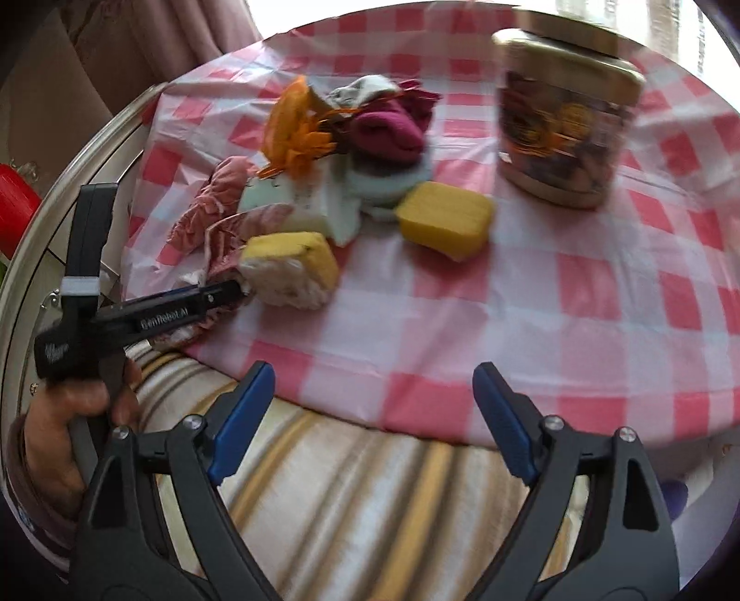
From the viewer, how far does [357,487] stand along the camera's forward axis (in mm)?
113

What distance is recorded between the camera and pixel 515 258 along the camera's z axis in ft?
0.609

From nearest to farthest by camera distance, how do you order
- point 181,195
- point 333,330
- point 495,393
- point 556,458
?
point 556,458 < point 495,393 < point 333,330 < point 181,195

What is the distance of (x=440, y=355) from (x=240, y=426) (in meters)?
0.121

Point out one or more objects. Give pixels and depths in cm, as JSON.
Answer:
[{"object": "printed cloth", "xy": [222, 231], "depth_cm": 21.7}, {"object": "striped beige-and-gold cushion", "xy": [360, 499], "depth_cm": 10.7}]

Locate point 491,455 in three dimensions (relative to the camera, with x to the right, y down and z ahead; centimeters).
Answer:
(6.6, 9.2, 13.0)

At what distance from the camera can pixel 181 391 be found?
0.169 m

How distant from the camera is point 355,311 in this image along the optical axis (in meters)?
0.195

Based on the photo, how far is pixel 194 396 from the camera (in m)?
0.165

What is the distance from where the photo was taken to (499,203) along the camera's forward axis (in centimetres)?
21.4

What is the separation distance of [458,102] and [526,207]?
9.47 inches

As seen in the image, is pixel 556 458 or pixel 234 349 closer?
pixel 556 458

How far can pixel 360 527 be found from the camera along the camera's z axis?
3.72 inches

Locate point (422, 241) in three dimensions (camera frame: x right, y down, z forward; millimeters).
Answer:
(34, -33, 190)

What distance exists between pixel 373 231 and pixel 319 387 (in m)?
0.127

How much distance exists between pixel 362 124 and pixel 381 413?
0.207m

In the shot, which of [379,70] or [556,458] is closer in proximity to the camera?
[556,458]

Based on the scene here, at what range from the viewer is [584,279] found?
164 millimetres
